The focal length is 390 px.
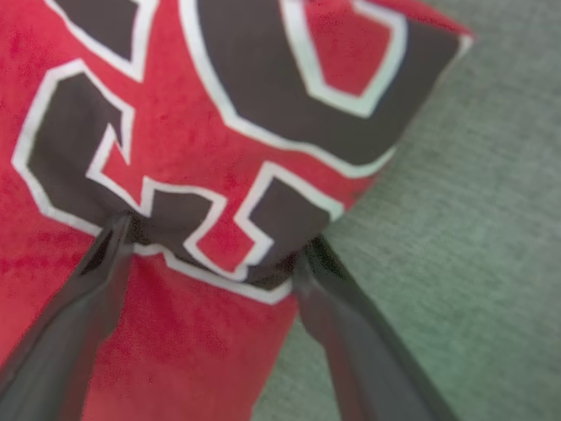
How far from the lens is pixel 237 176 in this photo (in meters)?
0.084

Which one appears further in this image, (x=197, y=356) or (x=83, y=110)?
(x=197, y=356)

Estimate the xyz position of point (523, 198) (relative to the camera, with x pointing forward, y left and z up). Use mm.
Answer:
(90, -50, 3)

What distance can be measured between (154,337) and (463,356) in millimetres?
81

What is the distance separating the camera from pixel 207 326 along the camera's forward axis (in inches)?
4.28

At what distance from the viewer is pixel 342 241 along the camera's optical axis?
9.8 centimetres

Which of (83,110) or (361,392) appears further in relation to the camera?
(83,110)

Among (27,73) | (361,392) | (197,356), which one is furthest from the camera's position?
(197,356)

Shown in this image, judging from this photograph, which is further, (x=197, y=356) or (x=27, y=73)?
(x=197, y=356)

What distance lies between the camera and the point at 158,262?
0.105 m

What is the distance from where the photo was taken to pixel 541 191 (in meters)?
0.090

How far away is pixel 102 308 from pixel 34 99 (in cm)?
6.0

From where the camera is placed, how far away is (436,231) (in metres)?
0.094

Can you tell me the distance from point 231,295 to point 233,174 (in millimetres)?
38

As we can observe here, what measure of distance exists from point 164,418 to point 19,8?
0.408 feet

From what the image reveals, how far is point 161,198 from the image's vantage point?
0.091 meters

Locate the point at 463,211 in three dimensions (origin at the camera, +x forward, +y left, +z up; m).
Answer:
(0.093, -0.039, 0.000)

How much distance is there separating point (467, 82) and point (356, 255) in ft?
0.144

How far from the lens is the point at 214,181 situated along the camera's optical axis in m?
0.086

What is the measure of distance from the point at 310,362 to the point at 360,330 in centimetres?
3.8

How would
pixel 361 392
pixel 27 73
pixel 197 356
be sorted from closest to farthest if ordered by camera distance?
pixel 361 392, pixel 27 73, pixel 197 356

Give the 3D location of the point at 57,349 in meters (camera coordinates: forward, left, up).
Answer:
(0.062, 0.039, -0.025)

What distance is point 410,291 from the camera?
3.90 inches
